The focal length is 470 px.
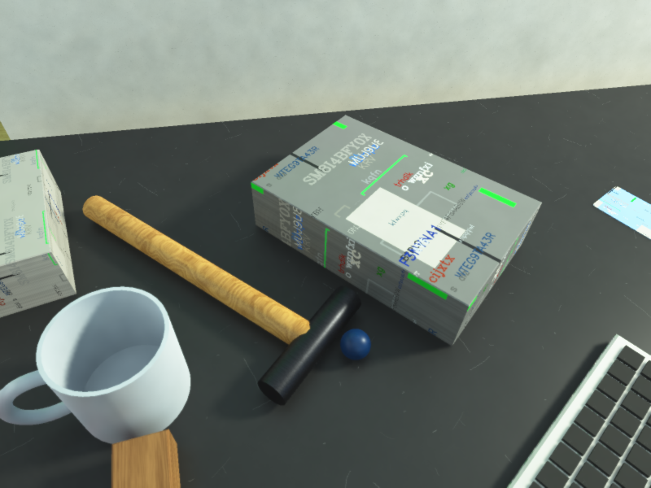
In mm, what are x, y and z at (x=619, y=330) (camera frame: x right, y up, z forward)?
(262, -77, 423)

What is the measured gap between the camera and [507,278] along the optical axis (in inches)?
18.09

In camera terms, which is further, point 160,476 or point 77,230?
point 77,230

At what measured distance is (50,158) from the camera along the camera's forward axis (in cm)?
56.5

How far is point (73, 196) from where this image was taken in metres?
0.521

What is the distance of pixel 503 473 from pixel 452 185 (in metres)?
0.251

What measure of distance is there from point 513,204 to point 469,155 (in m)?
0.166

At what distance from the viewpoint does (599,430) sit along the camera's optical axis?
1.127 feet

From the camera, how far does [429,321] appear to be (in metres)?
0.406

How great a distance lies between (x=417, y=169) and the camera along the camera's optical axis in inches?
18.69

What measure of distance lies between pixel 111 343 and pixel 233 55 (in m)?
0.412

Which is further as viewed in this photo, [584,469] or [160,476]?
[584,469]

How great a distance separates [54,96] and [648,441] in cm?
72.6

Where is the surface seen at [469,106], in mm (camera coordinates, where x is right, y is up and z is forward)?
(203, 194, 670)

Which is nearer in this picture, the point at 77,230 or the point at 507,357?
the point at 507,357

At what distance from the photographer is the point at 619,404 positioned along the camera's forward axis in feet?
1.183

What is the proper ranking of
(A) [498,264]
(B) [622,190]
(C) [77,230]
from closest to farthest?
(A) [498,264], (C) [77,230], (B) [622,190]

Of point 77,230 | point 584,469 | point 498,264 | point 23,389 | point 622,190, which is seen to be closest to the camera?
point 23,389

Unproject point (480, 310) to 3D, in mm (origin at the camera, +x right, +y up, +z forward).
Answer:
(142, -61, 433)

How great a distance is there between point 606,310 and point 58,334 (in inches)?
17.99

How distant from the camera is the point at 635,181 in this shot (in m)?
0.566

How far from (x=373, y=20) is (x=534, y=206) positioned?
0.345 metres

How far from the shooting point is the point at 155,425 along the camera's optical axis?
1.120ft
